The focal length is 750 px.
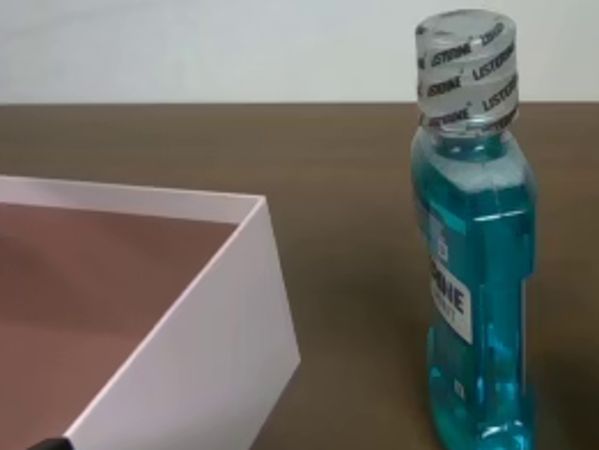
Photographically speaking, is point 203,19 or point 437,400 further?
point 203,19

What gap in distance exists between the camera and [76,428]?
21.9 cm

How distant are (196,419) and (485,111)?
151mm

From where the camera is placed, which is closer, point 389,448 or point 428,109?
point 428,109

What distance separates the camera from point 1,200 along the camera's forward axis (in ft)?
1.23

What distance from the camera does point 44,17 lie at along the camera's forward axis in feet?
2.29

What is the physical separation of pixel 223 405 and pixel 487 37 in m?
0.17

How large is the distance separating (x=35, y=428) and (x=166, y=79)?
403 millimetres

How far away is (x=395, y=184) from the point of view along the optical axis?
1.669 feet

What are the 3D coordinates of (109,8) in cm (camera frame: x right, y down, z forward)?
(-15.9, -18.7, 67.5)

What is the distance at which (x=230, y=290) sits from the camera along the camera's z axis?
0.997 feet

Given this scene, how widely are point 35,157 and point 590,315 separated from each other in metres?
0.46

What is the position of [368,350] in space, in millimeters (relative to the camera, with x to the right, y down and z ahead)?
(35, 62, 370)

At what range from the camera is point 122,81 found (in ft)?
2.34

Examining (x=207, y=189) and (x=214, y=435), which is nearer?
(x=214, y=435)

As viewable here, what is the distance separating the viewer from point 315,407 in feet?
1.12

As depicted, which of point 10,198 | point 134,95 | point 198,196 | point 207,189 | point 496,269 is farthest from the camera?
point 134,95

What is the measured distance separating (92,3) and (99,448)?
1.728 ft

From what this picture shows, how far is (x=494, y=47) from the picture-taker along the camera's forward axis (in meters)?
0.21

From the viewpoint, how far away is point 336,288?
0.42 meters

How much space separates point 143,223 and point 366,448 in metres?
0.14

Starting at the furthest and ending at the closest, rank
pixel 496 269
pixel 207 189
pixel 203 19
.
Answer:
pixel 203 19 > pixel 207 189 > pixel 496 269

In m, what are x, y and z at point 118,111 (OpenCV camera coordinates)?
(-0.158, -0.102, 0.707)
